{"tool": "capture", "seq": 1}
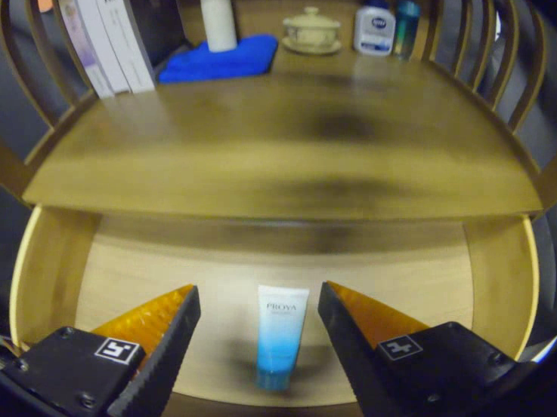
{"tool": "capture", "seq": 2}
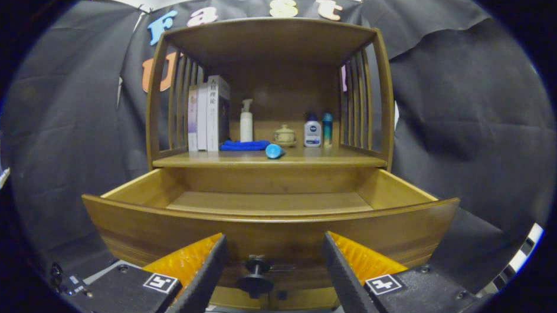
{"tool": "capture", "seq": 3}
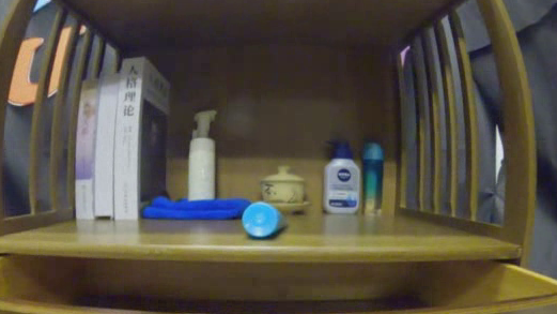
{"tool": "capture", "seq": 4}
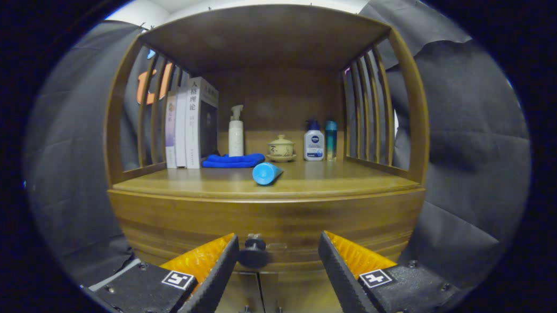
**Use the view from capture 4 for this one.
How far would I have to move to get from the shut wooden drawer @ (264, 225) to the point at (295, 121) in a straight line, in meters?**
0.418 m

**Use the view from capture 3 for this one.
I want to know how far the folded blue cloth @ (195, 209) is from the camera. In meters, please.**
0.449 m

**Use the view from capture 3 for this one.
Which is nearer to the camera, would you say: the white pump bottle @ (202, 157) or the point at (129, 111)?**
The point at (129, 111)

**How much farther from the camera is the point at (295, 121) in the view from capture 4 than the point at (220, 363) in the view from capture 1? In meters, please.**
0.362 m

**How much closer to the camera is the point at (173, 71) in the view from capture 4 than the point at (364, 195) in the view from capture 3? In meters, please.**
0.237 m

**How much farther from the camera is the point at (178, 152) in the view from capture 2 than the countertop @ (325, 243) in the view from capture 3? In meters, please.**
0.213 m

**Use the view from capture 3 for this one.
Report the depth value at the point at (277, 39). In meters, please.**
0.621 m

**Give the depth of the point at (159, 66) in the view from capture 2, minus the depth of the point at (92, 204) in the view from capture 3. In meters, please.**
-0.109 m

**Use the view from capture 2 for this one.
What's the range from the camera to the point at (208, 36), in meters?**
0.381 m

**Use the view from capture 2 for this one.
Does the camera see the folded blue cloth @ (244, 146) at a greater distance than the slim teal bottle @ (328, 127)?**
No

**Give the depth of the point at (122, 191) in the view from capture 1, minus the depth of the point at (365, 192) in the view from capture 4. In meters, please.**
-0.055 m

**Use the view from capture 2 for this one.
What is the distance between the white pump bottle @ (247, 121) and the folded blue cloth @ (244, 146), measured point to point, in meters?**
0.134 m

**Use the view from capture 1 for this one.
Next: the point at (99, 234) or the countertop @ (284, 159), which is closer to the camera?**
The countertop @ (284, 159)

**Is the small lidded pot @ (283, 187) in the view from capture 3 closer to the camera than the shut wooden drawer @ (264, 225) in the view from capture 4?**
No

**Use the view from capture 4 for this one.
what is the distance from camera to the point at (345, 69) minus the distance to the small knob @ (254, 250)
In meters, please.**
0.334 m

